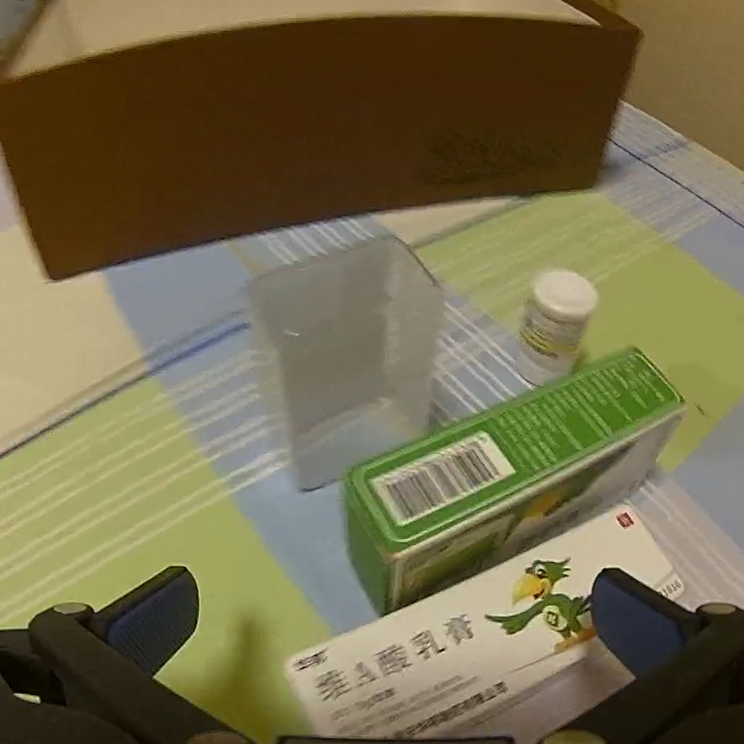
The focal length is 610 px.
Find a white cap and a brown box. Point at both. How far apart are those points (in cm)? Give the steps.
White cap: pixel (565, 294), depth ≈ 23.5 cm
Brown box: pixel (207, 95), depth ≈ 24.1 cm
Offset in the image plane ≈ 18.4 cm
Depth offset = 24.1 - 23.5 = 0.6 cm
Total distance = √(offset in the image plane² + depth offset²) = √(18.4² + 0.6²) = 18.4 cm
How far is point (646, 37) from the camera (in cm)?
83.4
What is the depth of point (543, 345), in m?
0.247
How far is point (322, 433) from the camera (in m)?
0.206
